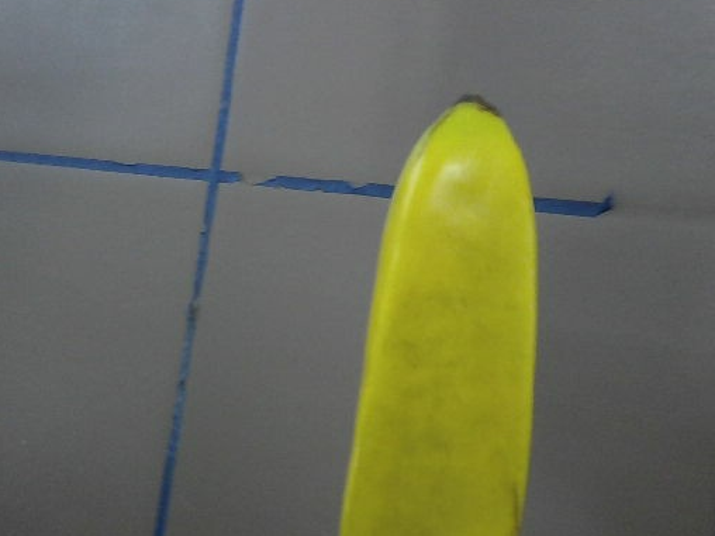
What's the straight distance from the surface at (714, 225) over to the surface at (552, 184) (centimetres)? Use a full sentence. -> The actual distance between the surface at (714, 225) and the surface at (552, 184) is close to 10.0 centimeters.
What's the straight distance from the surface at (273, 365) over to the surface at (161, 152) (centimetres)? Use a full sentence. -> The actual distance between the surface at (273, 365) and the surface at (161, 152) is close to 21.5 centimeters.
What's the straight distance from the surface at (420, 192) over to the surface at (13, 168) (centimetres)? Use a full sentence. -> The actual distance between the surface at (420, 192) and the surface at (13, 168) is close to 62.4 centimeters.
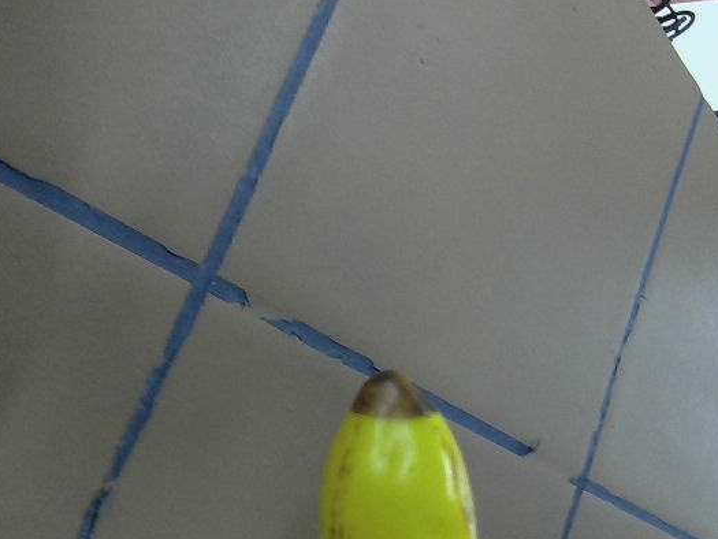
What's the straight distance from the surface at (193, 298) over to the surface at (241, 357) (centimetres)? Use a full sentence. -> The actual distance between the surface at (193, 298) and the surface at (241, 357) is close to 4.2 centimeters.
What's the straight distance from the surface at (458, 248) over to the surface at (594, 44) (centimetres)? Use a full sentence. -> The actual distance between the surface at (458, 248) and the surface at (594, 44) is close to 22.3 centimeters.
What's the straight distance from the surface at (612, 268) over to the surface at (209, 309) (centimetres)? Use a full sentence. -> The actual distance between the surface at (612, 268) and the surface at (209, 309) is close to 37.9 centimeters.
